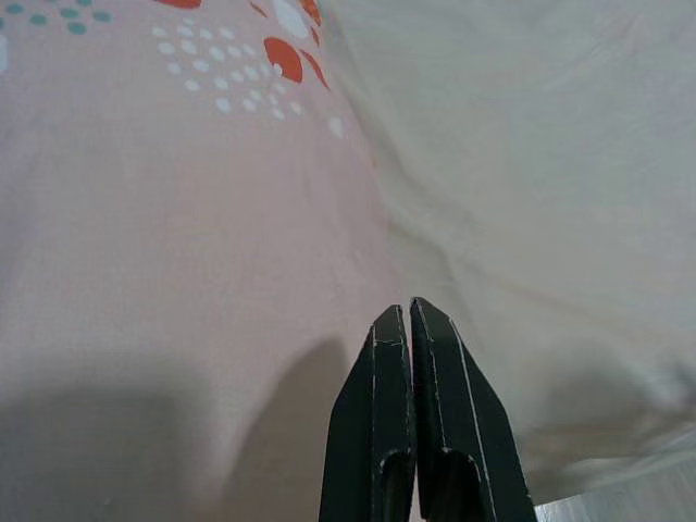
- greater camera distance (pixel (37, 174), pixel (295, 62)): pixel (295, 62)
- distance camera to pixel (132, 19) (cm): 18.0
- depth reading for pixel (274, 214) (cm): 15.7
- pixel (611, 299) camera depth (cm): 28.8
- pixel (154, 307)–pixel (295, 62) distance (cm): 14.6
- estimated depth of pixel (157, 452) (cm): 10.6
